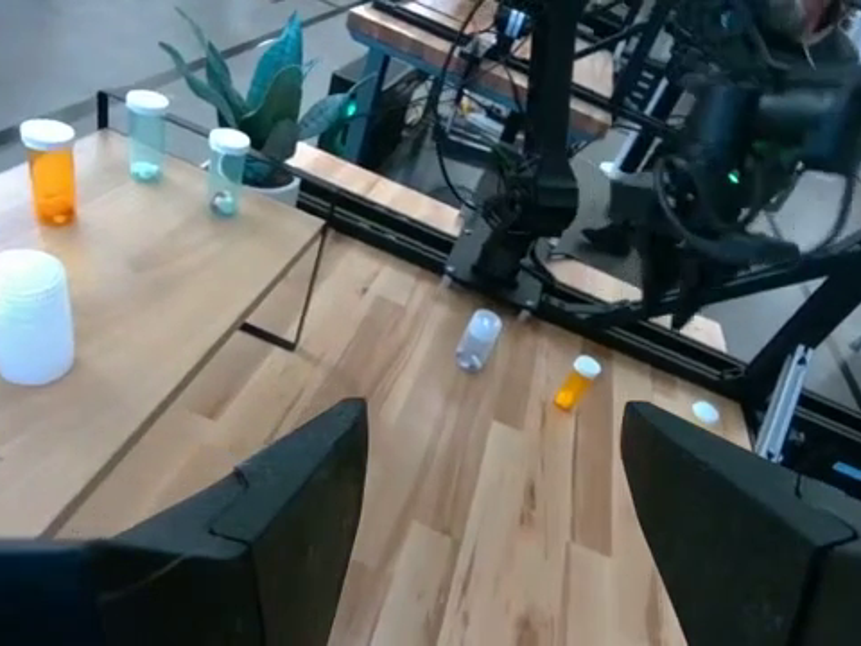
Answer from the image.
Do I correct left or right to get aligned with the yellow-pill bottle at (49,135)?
Left

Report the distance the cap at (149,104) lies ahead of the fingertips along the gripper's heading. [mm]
340mm

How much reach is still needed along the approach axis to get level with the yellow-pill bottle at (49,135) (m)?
0.263m

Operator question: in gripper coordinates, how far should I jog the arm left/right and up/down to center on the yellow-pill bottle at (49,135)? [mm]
Left 252mm / up 46mm

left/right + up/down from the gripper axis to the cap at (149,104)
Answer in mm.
Left 227mm / up 65mm

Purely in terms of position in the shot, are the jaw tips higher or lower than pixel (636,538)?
Higher

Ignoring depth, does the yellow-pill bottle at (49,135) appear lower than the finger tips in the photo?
No

